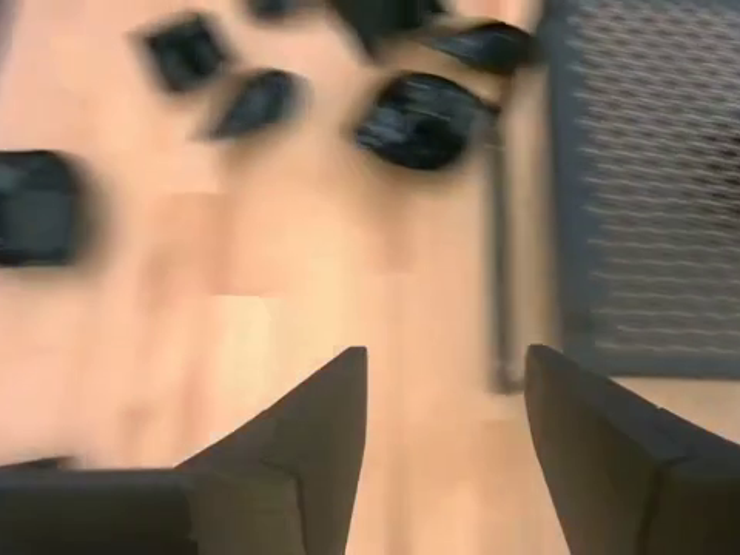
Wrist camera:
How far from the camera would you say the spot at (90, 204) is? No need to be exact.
38 centimeters
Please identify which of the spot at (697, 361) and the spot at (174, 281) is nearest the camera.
The spot at (697, 361)
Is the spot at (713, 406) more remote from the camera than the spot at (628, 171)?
Yes
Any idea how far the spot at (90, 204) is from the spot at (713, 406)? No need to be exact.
47 centimeters
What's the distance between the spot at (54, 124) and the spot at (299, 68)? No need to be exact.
19 centimeters
